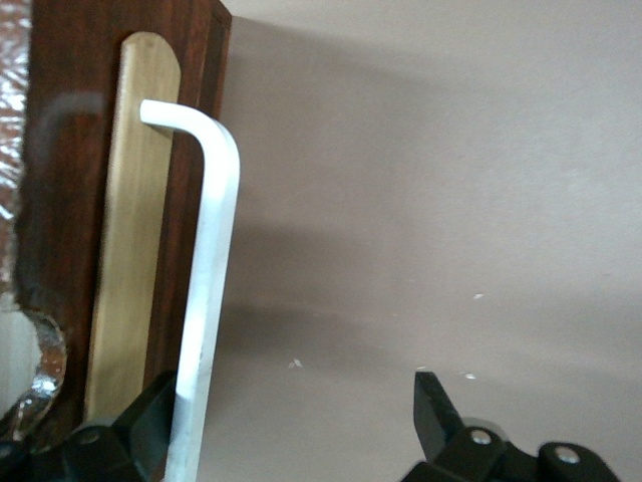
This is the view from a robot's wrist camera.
the point at <60, 328> depth estimate (mm) = 120
Euclidean the handle at <207, 302>–the point at <499, 301> (mm) = 197
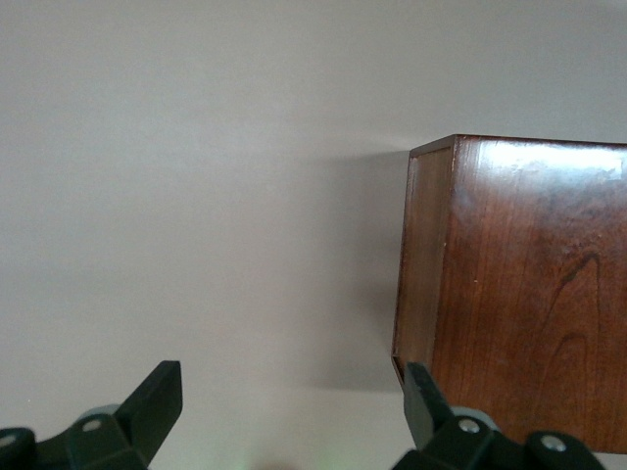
the wooden box at <519, 294> depth estimate (mm) = 402
Euclidean the wooden box at <519, 294>–the point at <32, 363> (mm) = 774
